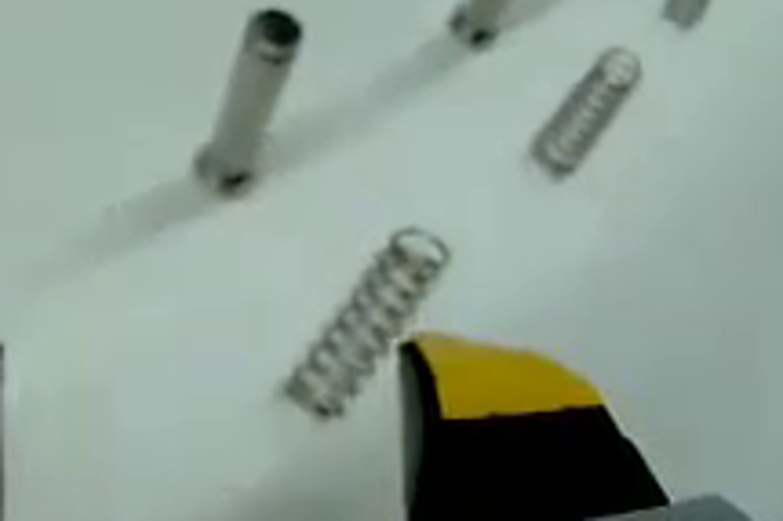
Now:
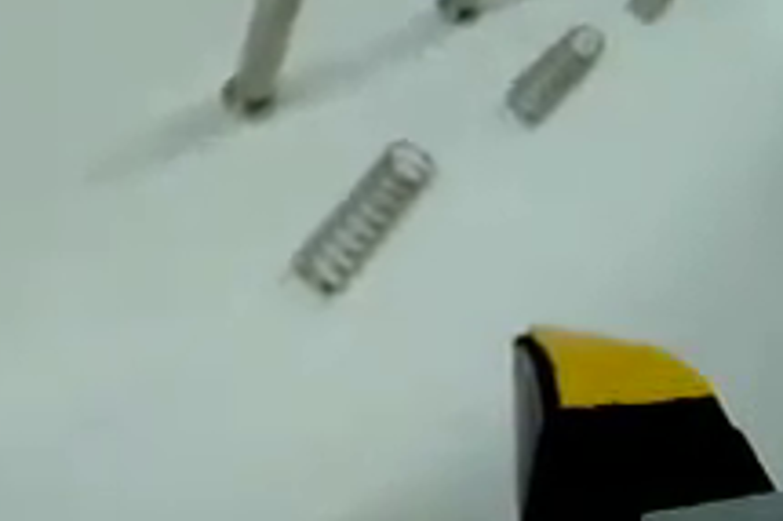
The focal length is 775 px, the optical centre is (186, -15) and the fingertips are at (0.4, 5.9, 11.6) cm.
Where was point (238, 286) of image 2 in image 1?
[219, 412]
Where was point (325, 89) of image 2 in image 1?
[319, 147]
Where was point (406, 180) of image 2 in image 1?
[418, 272]
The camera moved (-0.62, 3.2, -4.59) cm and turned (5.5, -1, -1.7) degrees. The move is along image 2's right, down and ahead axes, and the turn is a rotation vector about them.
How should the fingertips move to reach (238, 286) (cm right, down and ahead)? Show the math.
Same point in image 1: (219, 412)
Lens distortion: too large to triangulate
Depth by eye ≈ 19.1 cm
Right of the camera ≈ 1.4 cm
Down from the camera ≈ 7.8 cm
From the fingertips = (right, down, depth) - fingertips = (1.4, 7.8, 19.1) - (0.4, 5.9, 11.6) = (1.0, 1.9, 7.5) cm
Would the fingertips close on that exact spot? no
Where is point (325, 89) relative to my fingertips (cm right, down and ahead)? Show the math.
Same point in image 1: (319, 147)
Lens distortion: small
With the camera's turn undone = (319, 147) rotated by (-5.5, 1, 1.7) degrees = (330, 231)
Parallax in y = 231 - 89 = 142 px
Pixels from centre = 231 - (-15) = 246 px
Depth = (focal length · move down - pixels from centre · move ahead) / parallax = (775 · 3.2 - 246 · (-4.59)) / 142 = (2480 - (-1129.14)) / 142 = 3609.14 / 142 = 25.4 cm
Right of the camera ≈ 4.7 cm
Down from the camera ≈ 3.5 cm
From the fingertips = (right, down, depth) - fingertips = (4.7, 3.5, 25.4) - (0.4, 5.9, 11.6) = (4.3, -2.4, 13.8) cm
Would the fingertips close on that exact spot? no
